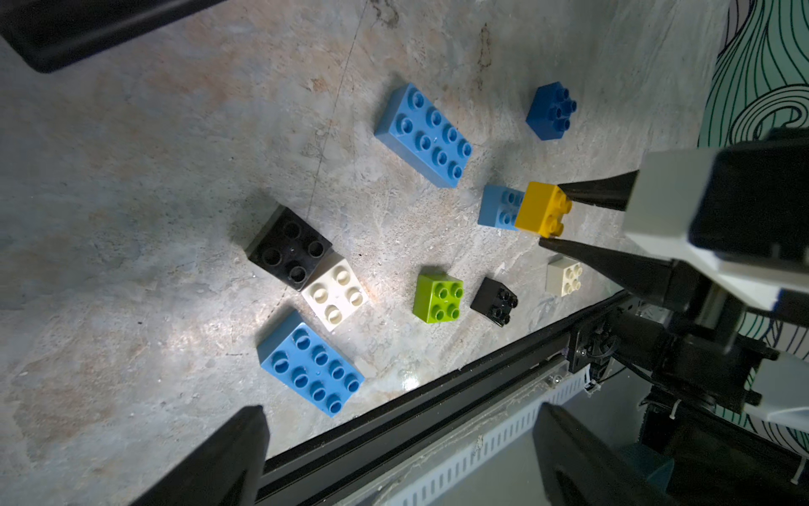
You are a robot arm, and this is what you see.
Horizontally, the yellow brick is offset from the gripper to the right.
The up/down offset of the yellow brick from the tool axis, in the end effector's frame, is 0.028 meters up.
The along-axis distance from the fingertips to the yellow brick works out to 0.140 meters.
